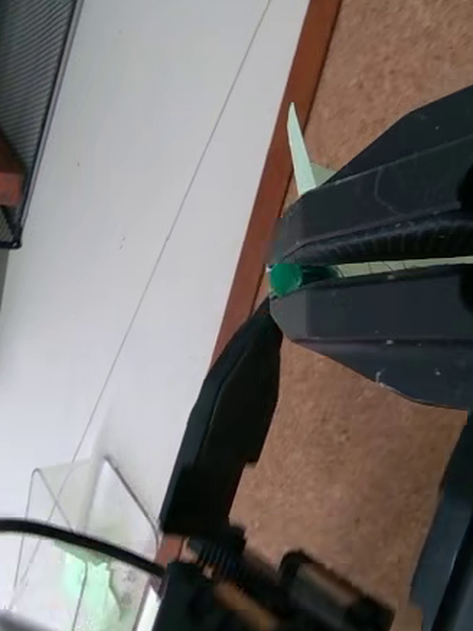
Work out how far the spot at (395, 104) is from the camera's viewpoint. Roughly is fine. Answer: 9 in.
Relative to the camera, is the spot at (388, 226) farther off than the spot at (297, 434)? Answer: No.
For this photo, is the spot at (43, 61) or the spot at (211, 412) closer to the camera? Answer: The spot at (211, 412).
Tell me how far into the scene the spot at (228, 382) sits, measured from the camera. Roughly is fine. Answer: 6 in.
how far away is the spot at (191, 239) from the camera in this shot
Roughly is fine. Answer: 14 in.
